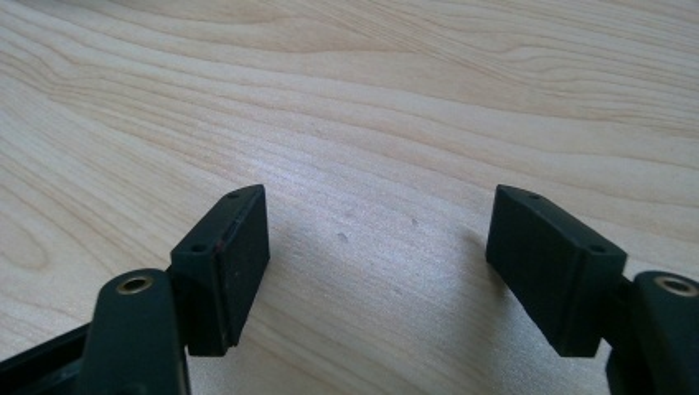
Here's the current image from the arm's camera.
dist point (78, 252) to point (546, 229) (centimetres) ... 12.6
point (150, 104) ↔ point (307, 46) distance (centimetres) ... 6.5
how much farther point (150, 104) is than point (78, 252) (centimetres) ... 2.7
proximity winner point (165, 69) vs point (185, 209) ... point (185, 209)
